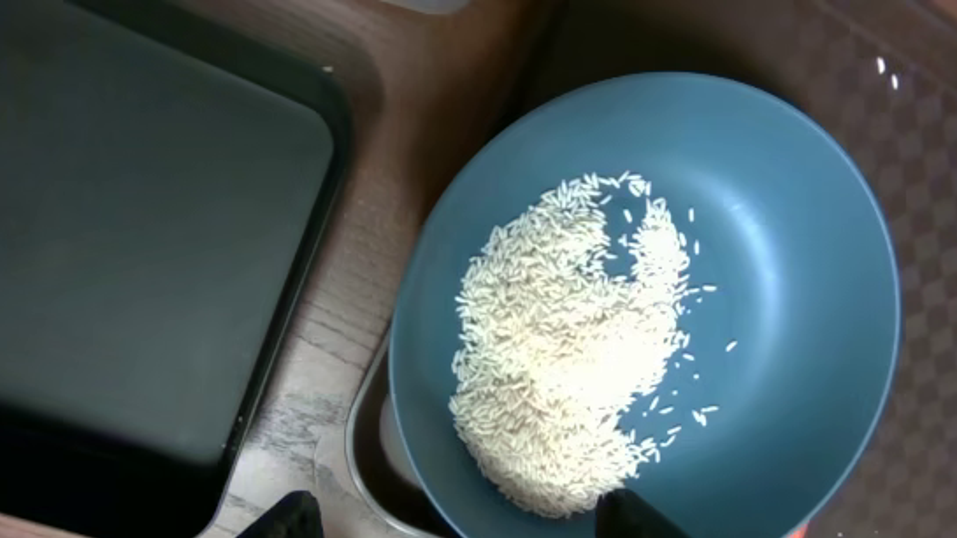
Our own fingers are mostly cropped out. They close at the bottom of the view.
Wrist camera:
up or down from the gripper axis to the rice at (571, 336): Down
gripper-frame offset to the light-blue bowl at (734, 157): Right 111 millimetres / up 29 millimetres / forward 164 millimetres
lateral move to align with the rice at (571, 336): Right 49 millimetres
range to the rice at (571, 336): 249 millimetres
